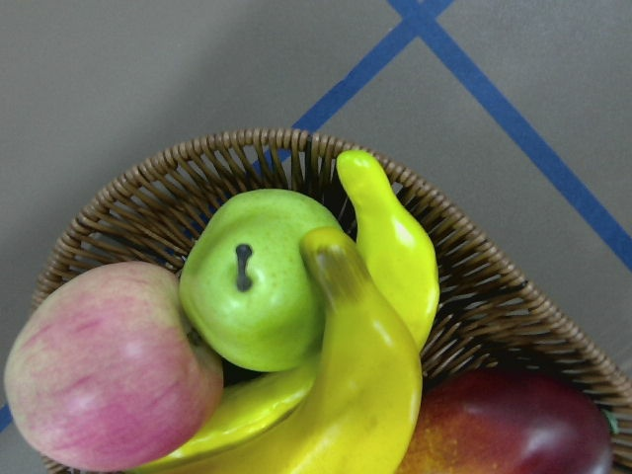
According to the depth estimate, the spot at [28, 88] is 9 inches from the camera.
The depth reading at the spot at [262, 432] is 7 inches.
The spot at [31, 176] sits 10 inches from the camera.
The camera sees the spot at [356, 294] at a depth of 6 inches.
